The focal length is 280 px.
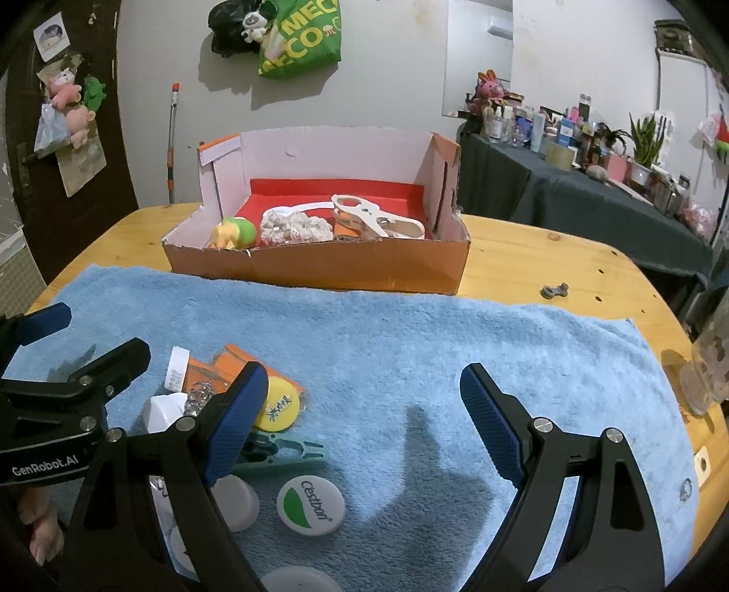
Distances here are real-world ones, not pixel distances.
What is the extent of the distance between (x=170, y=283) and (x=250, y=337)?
11.8 centimetres

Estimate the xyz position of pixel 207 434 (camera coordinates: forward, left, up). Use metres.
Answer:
(0.063, 0.044, -0.041)

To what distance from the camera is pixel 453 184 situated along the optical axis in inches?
9.85

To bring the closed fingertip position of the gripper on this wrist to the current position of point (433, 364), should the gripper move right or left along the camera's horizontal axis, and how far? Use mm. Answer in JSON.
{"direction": "right", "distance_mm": 46}

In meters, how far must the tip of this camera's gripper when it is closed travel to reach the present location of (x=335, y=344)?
0.06

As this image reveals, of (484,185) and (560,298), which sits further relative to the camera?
(484,185)

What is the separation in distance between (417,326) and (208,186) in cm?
28.4

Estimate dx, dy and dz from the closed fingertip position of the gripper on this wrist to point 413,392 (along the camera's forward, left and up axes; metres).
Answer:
(0.031, -0.030, -0.025)

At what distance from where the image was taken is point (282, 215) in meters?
0.28

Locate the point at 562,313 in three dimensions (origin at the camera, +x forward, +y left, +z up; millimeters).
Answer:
(196, -172, -19)

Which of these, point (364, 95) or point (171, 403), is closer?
point (171, 403)

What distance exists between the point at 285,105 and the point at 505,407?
1.30m

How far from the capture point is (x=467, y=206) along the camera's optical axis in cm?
95.8

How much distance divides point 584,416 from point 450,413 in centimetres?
10.3

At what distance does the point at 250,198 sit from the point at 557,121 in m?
1.20

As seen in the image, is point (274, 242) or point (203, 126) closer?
point (274, 242)

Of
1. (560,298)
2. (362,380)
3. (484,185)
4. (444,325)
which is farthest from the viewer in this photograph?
(484,185)

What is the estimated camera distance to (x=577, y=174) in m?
0.62

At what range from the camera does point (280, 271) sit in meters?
0.21

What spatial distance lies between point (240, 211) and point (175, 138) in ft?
4.14

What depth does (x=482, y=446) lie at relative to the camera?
129mm

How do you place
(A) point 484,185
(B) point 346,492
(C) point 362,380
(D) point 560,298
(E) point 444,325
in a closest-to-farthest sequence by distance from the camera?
(B) point 346,492 < (C) point 362,380 < (E) point 444,325 < (D) point 560,298 < (A) point 484,185

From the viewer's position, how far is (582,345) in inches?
7.08

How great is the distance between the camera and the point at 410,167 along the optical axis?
0.35 metres

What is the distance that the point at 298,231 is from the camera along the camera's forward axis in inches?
10.36

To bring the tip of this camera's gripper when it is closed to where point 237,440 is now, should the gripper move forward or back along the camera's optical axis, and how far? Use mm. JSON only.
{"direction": "back", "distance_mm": 52}

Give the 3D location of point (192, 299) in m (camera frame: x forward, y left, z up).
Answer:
(0.214, 0.149, -0.008)
